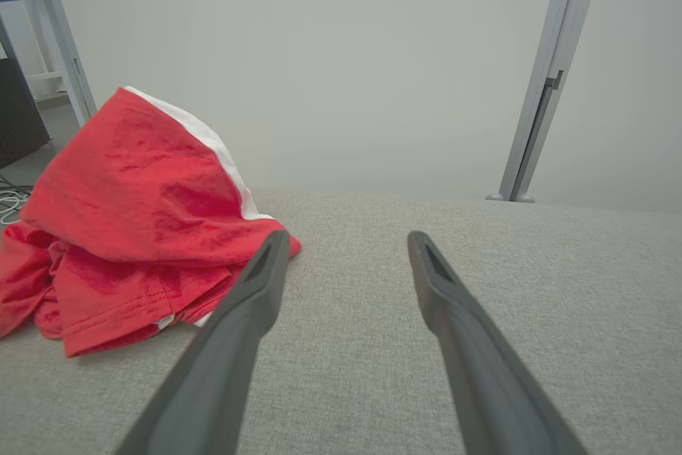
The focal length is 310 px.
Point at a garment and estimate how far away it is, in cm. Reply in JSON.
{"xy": [125, 215], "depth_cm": 19.1}
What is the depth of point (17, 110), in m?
1.336
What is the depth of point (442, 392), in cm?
18.2
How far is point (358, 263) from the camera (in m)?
0.280
